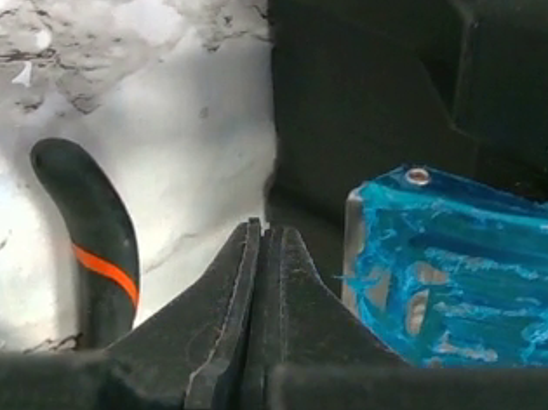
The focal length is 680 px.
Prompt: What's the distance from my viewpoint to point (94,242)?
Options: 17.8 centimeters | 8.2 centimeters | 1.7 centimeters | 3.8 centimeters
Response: 17.8 centimeters

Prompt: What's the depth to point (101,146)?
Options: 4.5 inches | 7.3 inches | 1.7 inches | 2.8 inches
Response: 7.3 inches

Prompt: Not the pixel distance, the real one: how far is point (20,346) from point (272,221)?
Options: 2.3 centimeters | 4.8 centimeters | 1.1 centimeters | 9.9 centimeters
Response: 9.9 centimeters

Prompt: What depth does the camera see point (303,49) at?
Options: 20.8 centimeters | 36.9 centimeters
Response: 20.8 centimeters

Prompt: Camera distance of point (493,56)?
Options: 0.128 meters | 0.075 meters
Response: 0.128 meters

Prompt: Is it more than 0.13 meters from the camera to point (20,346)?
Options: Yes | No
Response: Yes

